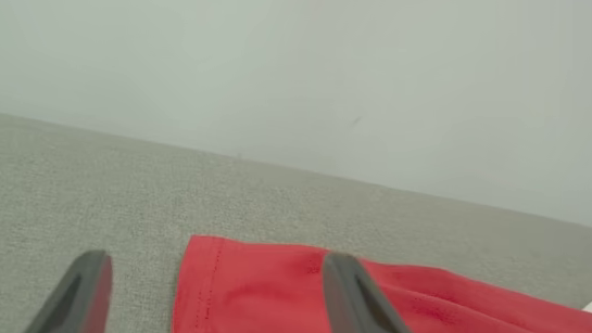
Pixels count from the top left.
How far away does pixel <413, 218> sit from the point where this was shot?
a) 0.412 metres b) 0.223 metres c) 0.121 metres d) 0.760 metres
a
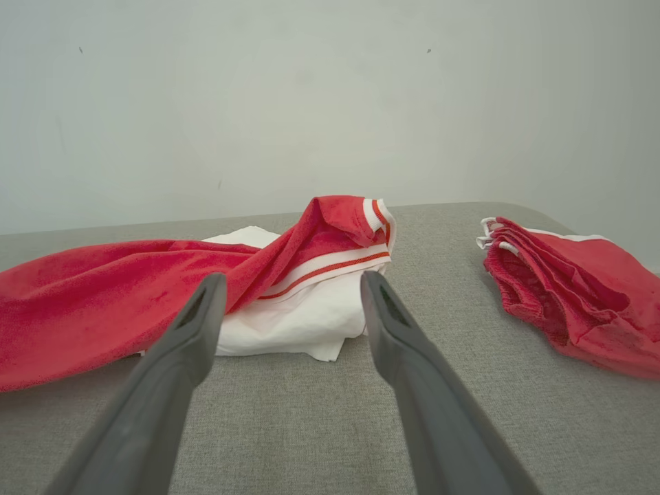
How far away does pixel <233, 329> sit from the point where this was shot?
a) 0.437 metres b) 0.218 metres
b
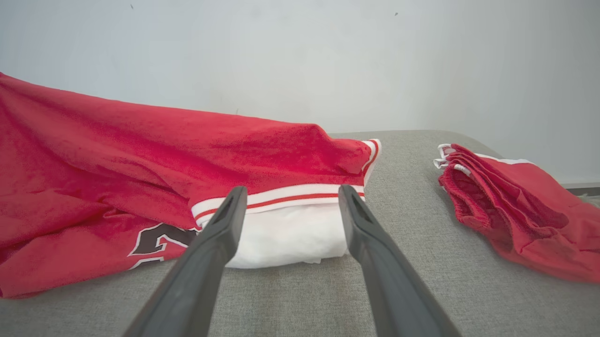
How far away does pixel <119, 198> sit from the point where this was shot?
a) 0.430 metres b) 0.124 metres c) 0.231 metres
c
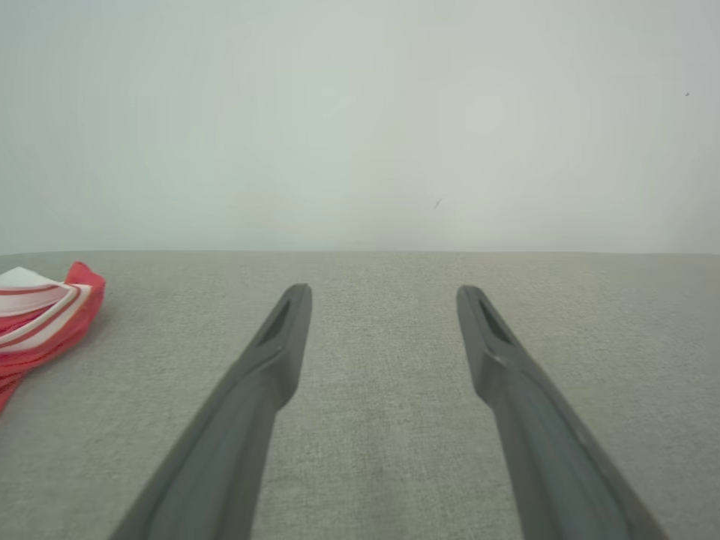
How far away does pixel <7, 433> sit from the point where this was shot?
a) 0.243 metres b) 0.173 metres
b
